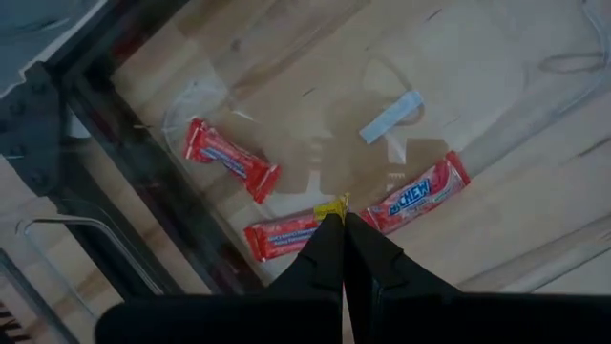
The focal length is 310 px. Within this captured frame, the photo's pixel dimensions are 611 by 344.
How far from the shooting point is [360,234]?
0.09 meters

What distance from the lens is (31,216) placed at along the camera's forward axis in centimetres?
22.0

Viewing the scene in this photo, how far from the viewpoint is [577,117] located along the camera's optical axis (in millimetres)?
162

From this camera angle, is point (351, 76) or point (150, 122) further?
point (150, 122)

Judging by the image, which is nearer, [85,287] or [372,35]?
[372,35]

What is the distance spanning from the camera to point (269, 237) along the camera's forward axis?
0.18 meters

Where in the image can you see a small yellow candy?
[331,204]

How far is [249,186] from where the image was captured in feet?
0.58

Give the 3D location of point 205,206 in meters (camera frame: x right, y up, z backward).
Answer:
(-0.065, -0.021, -0.198)

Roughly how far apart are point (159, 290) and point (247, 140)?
111 mm

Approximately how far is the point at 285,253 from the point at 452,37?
0.15 meters

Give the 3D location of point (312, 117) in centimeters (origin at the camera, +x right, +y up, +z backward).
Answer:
(0.3, 3.4, -18.1)

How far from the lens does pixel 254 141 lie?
188 mm

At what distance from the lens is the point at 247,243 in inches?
7.84

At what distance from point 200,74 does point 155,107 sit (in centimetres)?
3.7

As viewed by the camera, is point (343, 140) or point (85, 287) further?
point (85, 287)

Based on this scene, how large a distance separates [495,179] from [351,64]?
0.10 m

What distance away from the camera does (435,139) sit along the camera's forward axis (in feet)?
0.57
